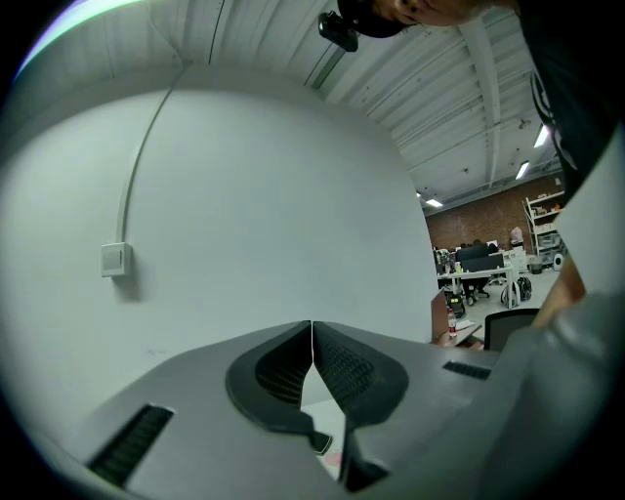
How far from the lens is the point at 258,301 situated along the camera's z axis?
1.423 ft

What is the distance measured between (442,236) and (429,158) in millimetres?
4647

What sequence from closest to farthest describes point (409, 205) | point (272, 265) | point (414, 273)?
1. point (272, 265)
2. point (414, 273)
3. point (409, 205)

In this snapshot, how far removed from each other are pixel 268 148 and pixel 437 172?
147.93 inches

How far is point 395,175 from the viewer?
114.1 centimetres

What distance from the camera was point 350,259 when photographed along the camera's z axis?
653 millimetres

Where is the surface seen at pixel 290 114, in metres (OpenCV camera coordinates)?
(-0.121, -0.768, 0.658)

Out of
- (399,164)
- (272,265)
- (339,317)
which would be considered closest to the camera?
(272,265)

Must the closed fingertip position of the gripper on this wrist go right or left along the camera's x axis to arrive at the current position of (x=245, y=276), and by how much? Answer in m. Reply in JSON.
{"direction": "left", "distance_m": 0.212}

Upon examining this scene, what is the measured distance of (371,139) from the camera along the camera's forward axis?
107.5 cm

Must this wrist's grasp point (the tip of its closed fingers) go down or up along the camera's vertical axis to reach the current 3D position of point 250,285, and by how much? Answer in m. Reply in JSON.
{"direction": "down", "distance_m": 0.056}

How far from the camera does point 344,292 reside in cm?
60.2

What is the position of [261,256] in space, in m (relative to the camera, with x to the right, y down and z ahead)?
(-0.165, 0.019, 0.465)

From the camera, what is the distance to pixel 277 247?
49.8 cm

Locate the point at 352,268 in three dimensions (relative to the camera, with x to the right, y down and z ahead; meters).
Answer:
(0.180, 0.079, 0.649)

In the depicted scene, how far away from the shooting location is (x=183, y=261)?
34.6 cm

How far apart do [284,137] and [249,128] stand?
0.169m

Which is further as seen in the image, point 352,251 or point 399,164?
point 399,164

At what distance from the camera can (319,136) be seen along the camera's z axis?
0.729 m

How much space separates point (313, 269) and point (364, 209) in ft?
1.550

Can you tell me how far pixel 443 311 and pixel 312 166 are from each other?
6.277ft

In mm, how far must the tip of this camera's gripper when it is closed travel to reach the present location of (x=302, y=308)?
418

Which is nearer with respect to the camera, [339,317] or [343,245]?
[339,317]

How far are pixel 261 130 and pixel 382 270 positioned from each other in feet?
3.045

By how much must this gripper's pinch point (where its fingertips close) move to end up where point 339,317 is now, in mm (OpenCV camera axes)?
(103, 221, 456)

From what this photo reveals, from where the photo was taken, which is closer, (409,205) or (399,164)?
(409,205)

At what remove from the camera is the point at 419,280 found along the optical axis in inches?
39.55
